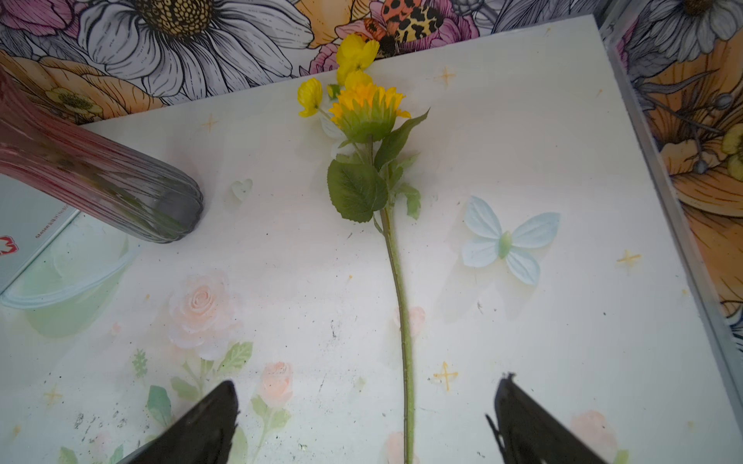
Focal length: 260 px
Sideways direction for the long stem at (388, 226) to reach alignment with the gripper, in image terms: left.
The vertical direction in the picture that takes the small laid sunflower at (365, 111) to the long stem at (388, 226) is down.
